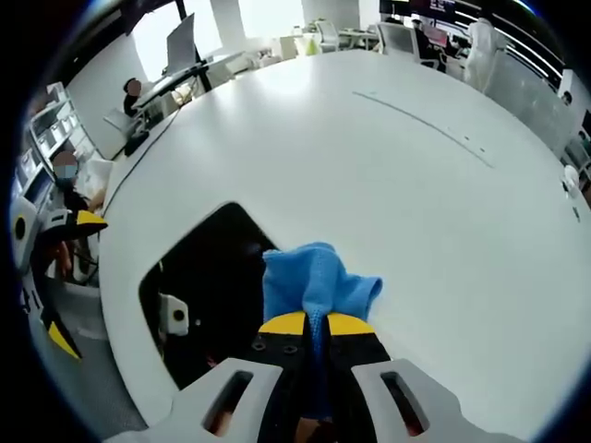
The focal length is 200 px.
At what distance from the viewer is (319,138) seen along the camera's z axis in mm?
238

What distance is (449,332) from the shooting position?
0.358ft

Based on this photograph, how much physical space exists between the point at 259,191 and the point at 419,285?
17.7 cm

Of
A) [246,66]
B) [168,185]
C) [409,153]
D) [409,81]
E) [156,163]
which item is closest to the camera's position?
[409,153]

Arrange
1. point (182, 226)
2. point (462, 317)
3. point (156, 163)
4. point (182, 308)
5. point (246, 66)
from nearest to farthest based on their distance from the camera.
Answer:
point (462, 317) < point (182, 308) < point (182, 226) < point (156, 163) < point (246, 66)

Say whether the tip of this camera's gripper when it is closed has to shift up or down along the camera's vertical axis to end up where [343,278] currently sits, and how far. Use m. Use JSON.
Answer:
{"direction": "up", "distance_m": 0.022}

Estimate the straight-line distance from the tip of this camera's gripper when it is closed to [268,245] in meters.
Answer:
0.07

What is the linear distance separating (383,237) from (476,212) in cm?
12.6

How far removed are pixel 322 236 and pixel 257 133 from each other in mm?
199

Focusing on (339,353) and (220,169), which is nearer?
(339,353)

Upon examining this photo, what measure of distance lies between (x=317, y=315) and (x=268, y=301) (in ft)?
0.13

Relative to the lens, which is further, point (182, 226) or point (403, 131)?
point (403, 131)

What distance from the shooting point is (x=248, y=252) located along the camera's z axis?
16.0 centimetres

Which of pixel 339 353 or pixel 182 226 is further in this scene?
pixel 182 226

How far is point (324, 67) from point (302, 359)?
66.6 cm

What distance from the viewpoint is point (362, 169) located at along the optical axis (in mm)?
202

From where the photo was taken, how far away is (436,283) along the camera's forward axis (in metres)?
0.13

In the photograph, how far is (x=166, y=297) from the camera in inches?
5.64

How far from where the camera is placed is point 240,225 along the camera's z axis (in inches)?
6.87

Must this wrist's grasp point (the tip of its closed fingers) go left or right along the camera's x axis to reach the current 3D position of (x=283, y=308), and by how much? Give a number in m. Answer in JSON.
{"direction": "left", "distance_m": 0.028}

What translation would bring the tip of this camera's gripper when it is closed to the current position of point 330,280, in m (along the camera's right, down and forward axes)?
(0.002, -0.022, -0.012)

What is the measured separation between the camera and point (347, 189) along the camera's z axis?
0.620 feet

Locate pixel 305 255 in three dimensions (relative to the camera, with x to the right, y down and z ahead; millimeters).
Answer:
(-2, 19, 125)

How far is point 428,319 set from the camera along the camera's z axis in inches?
4.68

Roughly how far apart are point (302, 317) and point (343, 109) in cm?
31.0

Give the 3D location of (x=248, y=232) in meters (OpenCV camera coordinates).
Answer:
(-0.053, 0.006, 0.170)

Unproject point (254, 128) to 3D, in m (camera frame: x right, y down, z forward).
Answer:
(-0.085, -0.153, 0.272)
